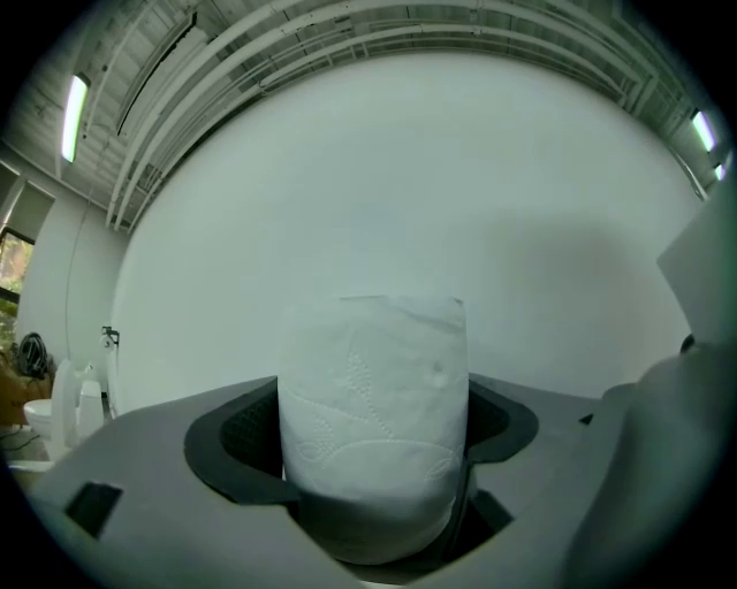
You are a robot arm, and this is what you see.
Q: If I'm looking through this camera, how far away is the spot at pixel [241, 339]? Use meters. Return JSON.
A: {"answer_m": 0.188}
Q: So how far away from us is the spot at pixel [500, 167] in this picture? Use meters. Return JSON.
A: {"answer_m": 0.157}
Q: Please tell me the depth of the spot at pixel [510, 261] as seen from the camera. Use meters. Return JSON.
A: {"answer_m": 0.135}
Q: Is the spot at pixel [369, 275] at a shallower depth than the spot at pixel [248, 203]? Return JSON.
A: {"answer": true}
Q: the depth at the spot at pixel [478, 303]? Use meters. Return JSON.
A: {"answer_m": 0.137}
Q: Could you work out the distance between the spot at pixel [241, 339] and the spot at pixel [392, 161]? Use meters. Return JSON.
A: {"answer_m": 0.302}
